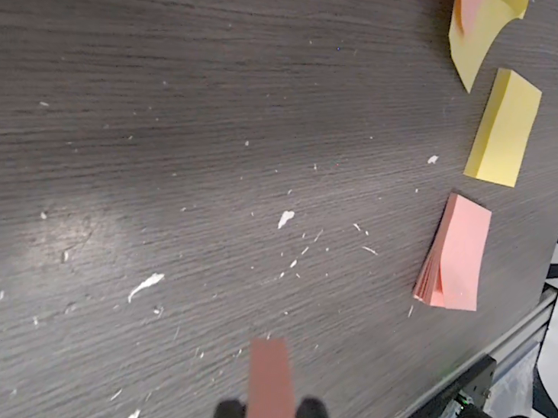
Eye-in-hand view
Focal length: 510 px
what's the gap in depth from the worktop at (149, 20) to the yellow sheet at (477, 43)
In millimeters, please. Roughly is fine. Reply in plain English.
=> Something like 161 millimetres.
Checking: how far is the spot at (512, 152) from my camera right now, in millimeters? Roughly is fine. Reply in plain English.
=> I'd estimate 412 millimetres.
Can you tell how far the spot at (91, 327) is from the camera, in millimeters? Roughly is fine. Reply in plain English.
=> About 187 millimetres.
